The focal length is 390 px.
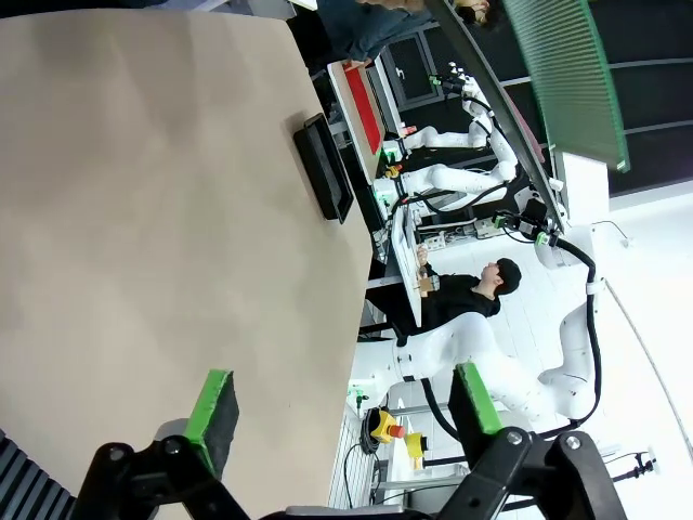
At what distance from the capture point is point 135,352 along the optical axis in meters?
0.242

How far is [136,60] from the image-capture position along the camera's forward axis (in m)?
0.287

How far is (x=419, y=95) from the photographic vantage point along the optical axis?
426.3cm

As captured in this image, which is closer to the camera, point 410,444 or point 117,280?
point 117,280

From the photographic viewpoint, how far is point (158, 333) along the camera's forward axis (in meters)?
0.269

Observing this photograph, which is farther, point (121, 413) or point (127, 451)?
point (121, 413)

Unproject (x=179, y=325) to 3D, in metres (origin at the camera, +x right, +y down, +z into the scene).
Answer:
(-0.133, 0.048, 0.293)

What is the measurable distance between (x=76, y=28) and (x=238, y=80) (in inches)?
10.90

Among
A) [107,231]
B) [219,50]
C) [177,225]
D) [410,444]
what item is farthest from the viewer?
[410,444]

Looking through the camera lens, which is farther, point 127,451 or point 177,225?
point 177,225

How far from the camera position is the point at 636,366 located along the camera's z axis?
2.488m

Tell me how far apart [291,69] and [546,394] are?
96.8 centimetres

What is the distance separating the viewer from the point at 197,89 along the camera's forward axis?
37.9cm

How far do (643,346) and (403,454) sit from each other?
264.3cm

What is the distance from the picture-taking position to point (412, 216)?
2824 mm

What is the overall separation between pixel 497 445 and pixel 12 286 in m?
0.238

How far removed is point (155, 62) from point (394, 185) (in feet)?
5.528

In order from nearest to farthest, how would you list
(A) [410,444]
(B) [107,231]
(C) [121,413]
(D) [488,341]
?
1. (C) [121,413]
2. (B) [107,231]
3. (D) [488,341]
4. (A) [410,444]

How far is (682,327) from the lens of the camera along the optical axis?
2486 mm

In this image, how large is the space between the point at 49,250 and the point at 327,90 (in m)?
2.098

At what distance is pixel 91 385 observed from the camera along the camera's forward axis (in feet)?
0.653

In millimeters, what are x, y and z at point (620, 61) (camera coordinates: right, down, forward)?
(3291, -2448, 3390)

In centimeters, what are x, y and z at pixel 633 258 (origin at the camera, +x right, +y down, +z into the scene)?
(308.4, -8.1, 340.3)
